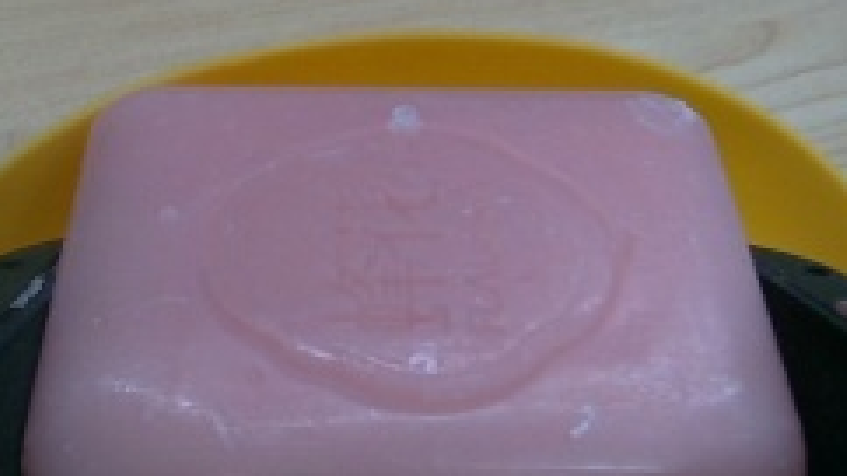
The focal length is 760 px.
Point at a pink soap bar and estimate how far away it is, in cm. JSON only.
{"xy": [407, 341], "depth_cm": 7.3}
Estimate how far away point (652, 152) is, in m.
0.086
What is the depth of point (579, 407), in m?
0.071
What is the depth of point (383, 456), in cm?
6.9
